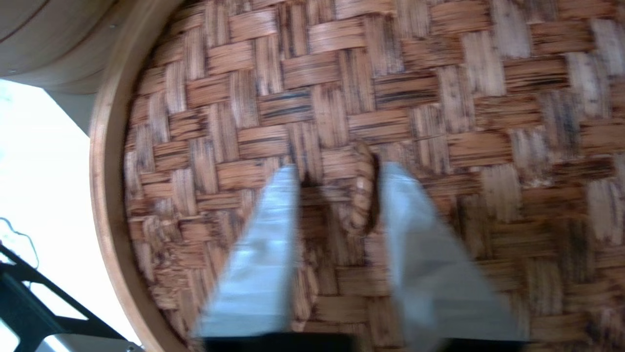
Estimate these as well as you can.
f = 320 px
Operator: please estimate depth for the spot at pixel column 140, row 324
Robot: Maybe 6.6 in.
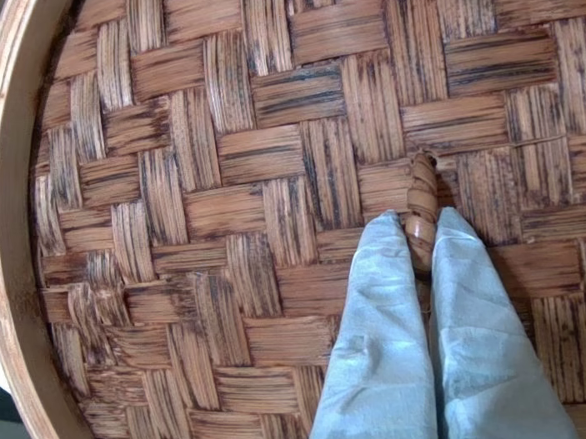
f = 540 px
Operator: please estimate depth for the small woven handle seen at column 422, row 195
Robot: Maybe 5.0 in.
